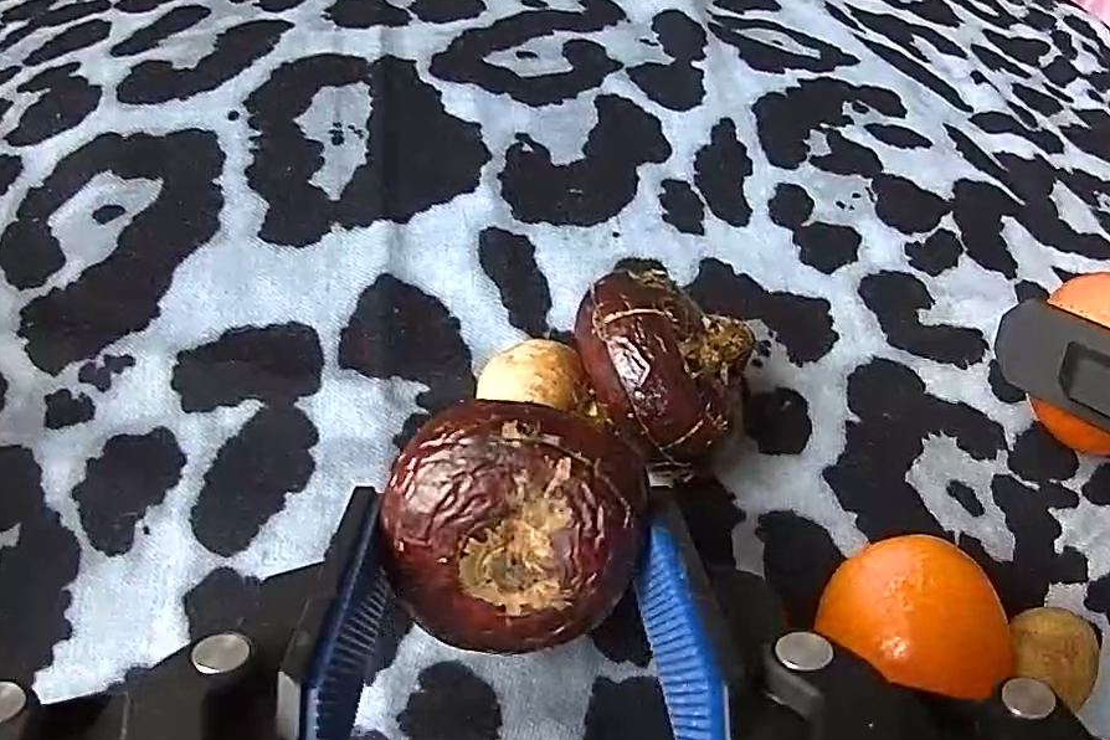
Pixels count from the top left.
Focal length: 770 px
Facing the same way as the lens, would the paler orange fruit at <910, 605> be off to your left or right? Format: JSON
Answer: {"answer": "right"}
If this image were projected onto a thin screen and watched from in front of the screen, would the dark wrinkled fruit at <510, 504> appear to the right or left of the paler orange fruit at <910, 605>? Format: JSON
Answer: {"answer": "left"}
